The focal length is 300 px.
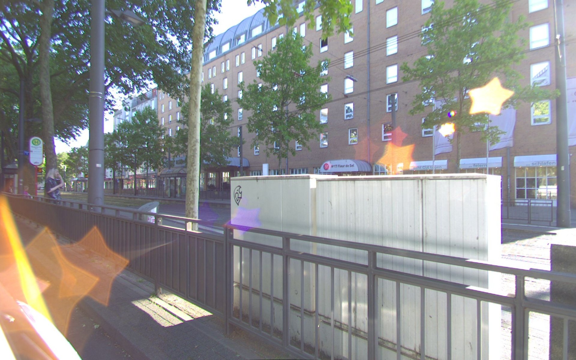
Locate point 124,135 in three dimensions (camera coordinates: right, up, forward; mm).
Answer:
(-23972, 6370, 45020)

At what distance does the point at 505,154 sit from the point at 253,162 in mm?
29542

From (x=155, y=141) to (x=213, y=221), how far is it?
28622 mm

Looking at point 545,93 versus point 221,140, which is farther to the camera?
point 221,140

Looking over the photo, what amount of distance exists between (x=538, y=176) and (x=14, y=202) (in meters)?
32.0

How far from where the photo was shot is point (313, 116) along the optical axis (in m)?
19.5

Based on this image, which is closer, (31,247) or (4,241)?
(31,247)

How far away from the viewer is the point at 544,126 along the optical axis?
852 inches

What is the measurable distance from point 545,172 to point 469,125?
15188 millimetres

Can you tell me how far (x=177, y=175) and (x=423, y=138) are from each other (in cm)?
2382

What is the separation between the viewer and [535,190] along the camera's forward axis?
2675 cm

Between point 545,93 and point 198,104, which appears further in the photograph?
point 545,93

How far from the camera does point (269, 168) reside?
41063mm

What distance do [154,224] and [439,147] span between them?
21452 mm

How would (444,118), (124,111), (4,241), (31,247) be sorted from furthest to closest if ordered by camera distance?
(124,111)
(444,118)
(4,241)
(31,247)

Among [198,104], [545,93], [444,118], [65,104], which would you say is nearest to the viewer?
[198,104]

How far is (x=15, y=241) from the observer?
24.9ft

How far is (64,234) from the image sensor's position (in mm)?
6907

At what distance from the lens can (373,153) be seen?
30631 millimetres

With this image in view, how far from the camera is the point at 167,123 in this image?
205 feet

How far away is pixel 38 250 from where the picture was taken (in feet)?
21.1

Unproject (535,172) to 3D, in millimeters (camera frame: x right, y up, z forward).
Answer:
(18697, 463, 22185)

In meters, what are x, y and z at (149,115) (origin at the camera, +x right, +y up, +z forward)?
(-17.94, 8.29, 39.94)
